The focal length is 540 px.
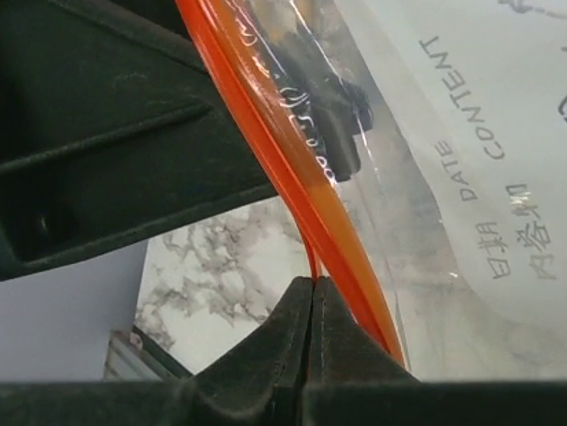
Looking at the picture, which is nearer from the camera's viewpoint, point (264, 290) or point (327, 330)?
point (327, 330)

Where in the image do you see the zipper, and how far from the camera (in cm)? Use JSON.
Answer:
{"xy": [308, 197], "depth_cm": 11.9}

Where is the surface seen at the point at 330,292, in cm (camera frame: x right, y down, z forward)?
(1.1, 1.9, 12.8)

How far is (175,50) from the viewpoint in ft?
0.40

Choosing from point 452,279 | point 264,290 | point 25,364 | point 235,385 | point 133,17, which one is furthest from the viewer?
point 25,364

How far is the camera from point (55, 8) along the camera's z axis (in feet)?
0.39

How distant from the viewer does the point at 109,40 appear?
12.2cm

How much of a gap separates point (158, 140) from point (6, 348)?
0.66 meters

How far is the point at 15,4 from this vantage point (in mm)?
121

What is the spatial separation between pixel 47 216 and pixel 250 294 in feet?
1.23

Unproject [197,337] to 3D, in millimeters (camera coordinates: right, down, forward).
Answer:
(-89, 130, 575)

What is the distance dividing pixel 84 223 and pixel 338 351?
0.08m

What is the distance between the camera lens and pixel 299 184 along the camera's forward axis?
4.68 inches

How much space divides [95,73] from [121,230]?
3.8cm

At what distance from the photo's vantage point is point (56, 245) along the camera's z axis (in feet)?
0.45

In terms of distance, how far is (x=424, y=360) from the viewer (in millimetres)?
339

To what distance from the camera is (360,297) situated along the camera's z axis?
12.9 cm

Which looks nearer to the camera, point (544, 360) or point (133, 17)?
point (133, 17)
